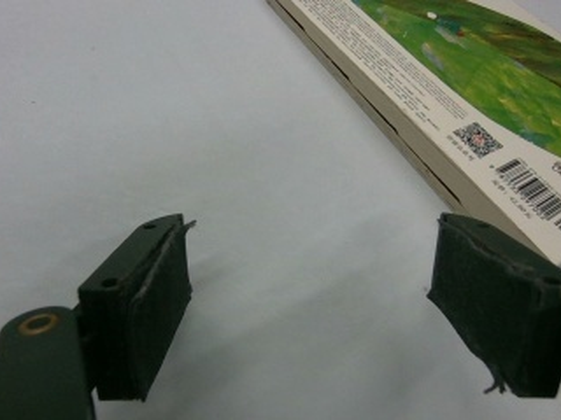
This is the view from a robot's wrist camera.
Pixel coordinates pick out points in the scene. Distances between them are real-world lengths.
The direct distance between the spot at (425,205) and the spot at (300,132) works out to 6 cm.
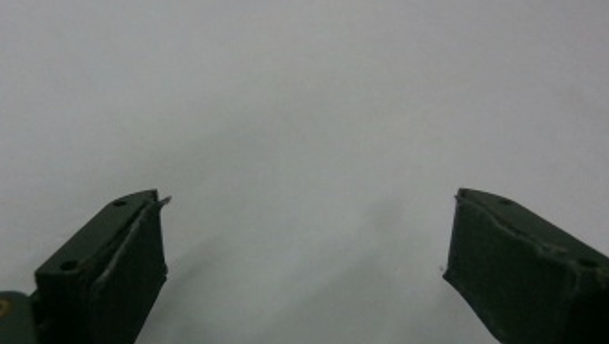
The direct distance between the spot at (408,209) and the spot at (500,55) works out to 11 cm.
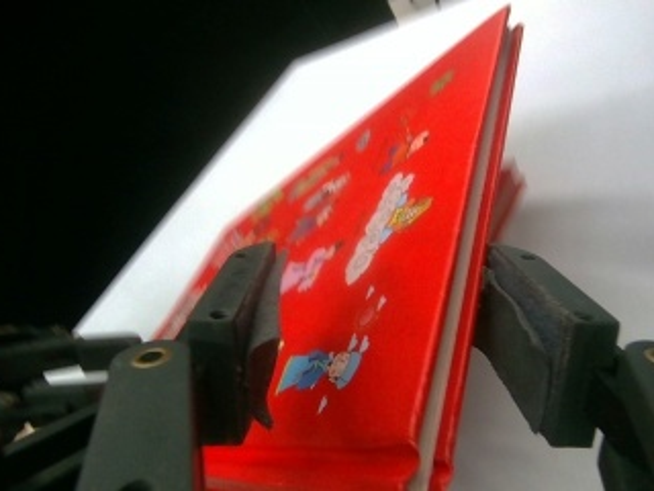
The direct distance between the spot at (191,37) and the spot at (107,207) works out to 54 cm.
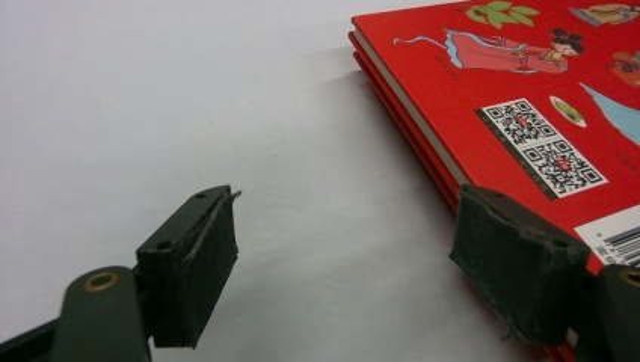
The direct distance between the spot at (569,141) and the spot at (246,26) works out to 17 cm.
